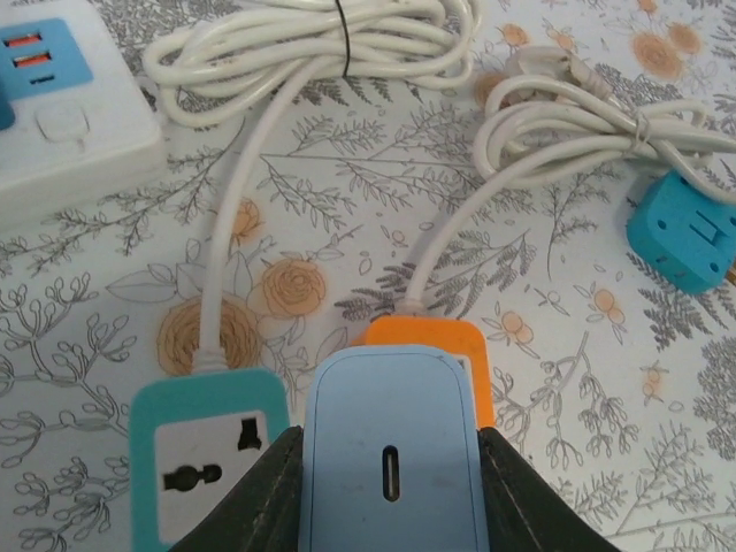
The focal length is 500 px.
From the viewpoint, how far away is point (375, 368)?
83 millimetres

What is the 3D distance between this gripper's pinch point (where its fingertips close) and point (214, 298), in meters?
0.118

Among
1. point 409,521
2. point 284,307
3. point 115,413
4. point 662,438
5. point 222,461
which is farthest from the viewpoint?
point 662,438

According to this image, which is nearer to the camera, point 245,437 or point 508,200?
point 245,437

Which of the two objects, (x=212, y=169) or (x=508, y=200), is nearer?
(x=212, y=169)

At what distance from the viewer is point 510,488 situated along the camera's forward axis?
0.219ft

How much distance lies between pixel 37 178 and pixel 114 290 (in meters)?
0.048

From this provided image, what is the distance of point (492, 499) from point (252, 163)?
0.172 metres

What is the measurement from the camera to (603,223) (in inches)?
10.74

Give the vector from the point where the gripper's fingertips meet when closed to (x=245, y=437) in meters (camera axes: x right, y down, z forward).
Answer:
(-0.043, 0.017, 0.065)

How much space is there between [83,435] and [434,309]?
145 millimetres

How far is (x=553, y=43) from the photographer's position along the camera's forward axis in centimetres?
32.3

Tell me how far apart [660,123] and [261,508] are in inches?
11.38

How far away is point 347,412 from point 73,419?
0.142 metres

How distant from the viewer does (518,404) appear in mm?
220

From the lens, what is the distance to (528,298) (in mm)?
242

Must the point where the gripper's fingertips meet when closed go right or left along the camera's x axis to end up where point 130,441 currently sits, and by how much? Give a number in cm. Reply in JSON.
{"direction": "left", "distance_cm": 7.6}

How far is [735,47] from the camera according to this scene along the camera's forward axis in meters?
0.376

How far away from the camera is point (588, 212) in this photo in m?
0.273

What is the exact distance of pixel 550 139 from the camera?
26.7 cm

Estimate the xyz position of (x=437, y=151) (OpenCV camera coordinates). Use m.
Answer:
(0.037, -0.066, 0.263)

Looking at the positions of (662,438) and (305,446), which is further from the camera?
(662,438)

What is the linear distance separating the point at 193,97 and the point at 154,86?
2.4cm

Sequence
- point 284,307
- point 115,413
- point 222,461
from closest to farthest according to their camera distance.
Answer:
point 222,461 → point 115,413 → point 284,307

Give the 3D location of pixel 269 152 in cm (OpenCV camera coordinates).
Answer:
(-4.6, -5.9, 23.7)

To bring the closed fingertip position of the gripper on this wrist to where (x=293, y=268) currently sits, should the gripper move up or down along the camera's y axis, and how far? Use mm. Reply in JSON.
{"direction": "up", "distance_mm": 37}

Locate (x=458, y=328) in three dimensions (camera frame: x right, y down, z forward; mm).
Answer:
(35, 20, 192)
